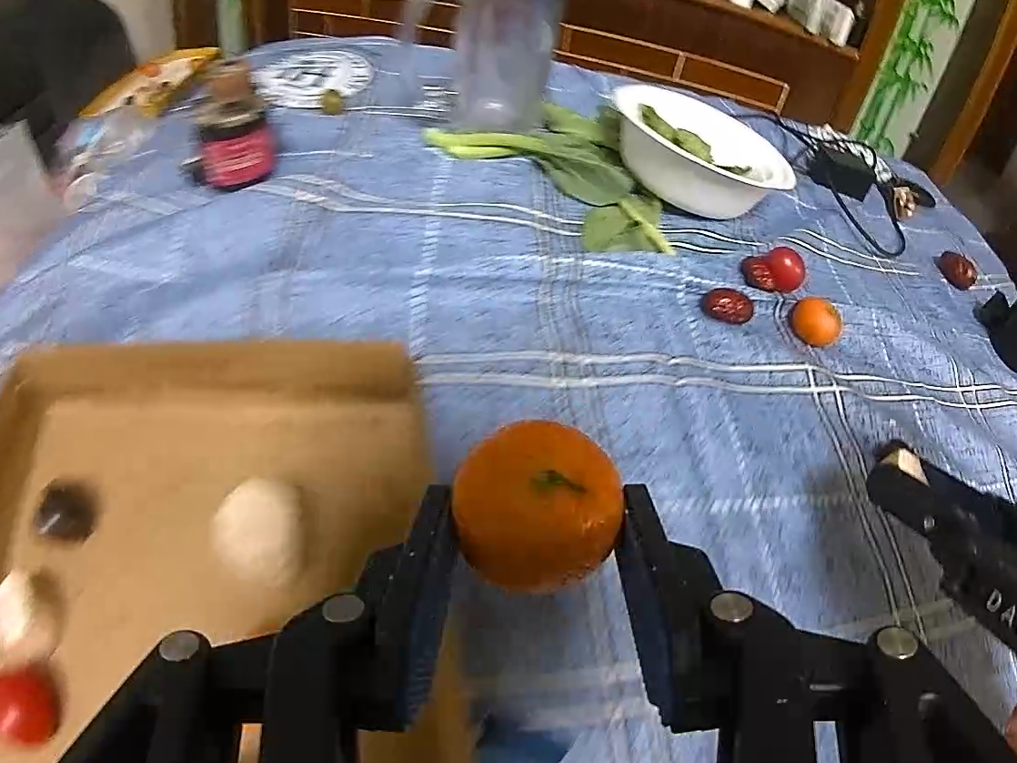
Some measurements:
- To crop the red tomato seen at (785, 261) out of this picture while leaving the smaller orange seen at (538, 491) in, which edge, right or left, should the crop come from?
- Right
- If the smaller orange seen at (538, 491) tows the red tomato seen at (785, 261) behind it, which way is the pair heading in the image, right or left?
- Left
- Would the red tomato seen at (785, 261) lead if the smaller orange seen at (538, 491) and the red tomato seen at (785, 261) got reeled in toward the camera together?
- No
- Would the smaller orange seen at (538, 491) need a longer hook than the red tomato seen at (785, 261) to pull it in to the camera?
- No
- Sliding the camera sideways to centre the cardboard tray seen at (158, 430), which way should it move, right or left?
- Left
